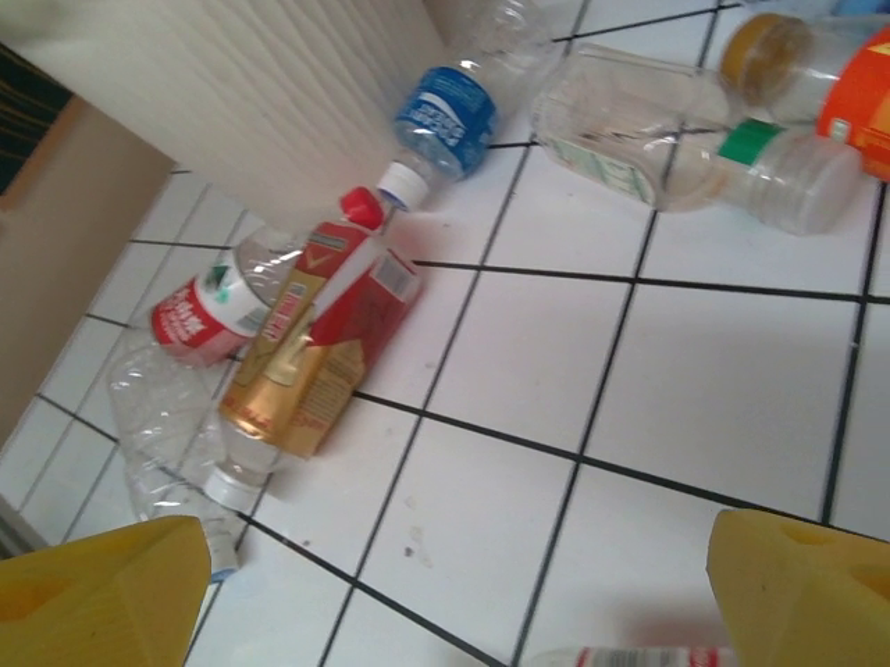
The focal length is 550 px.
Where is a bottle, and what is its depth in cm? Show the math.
Location: (447, 125)
Endpoints: (423, 77), (500, 127)
Apparent size = √((500 − 423)² + (127 − 77)²) = 92 px
True size ≈ 6.1 cm
Depth = focal length × true size / apparent size = 550 × 6.1 / 92 = 36.5 cm
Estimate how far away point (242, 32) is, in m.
0.305
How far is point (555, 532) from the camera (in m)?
0.257
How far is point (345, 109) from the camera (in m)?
0.366
